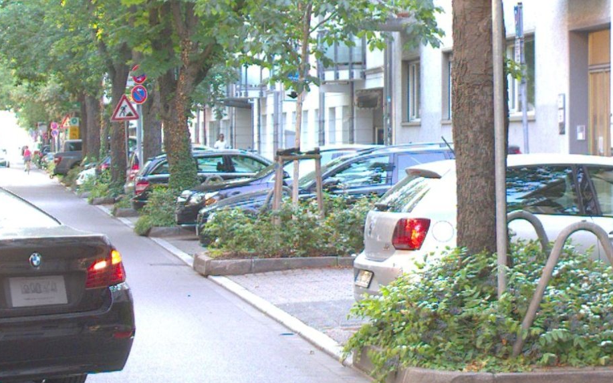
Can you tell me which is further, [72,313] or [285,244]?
[285,244]

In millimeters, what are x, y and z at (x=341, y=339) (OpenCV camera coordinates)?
(288, 1198, 18638)

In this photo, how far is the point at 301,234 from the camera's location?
28323 mm

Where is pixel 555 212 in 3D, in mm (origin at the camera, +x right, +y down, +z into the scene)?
(1892, 157, 17475)

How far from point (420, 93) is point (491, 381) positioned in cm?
4033

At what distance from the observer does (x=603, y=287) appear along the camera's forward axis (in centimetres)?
1596

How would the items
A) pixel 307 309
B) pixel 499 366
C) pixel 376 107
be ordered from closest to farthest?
pixel 499 366, pixel 307 309, pixel 376 107

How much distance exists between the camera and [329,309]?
71.9ft

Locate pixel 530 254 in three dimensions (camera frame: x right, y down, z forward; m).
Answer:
(1.51, 0.42, 15.49)

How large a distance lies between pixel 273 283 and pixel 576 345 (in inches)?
472

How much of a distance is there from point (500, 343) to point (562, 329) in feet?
2.34

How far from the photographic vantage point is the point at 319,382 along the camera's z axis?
15390mm

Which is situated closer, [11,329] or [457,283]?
[11,329]

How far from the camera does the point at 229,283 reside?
26.5m

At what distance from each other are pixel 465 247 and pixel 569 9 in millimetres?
22036

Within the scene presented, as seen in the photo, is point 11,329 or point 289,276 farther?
point 289,276

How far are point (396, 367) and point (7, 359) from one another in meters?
3.33

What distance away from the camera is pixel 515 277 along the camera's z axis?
1497cm

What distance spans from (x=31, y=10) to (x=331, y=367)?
194ft

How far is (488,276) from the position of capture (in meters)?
15.2

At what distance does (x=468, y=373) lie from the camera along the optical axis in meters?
14.1

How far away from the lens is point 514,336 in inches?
564

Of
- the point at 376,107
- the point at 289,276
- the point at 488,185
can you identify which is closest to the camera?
the point at 488,185
